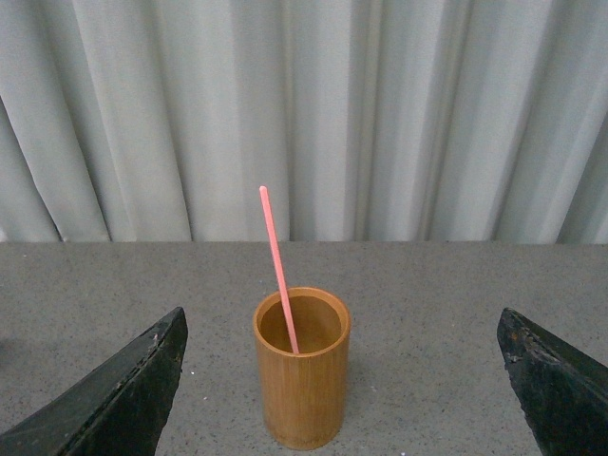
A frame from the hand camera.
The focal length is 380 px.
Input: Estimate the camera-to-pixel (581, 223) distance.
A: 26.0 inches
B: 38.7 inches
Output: A
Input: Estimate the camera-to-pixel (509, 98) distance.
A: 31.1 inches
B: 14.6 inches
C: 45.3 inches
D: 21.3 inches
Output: D
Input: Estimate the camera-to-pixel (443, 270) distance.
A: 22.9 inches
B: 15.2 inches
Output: A
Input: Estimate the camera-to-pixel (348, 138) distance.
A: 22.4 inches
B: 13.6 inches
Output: A
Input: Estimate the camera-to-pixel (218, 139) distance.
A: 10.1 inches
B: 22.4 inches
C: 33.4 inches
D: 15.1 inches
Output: B
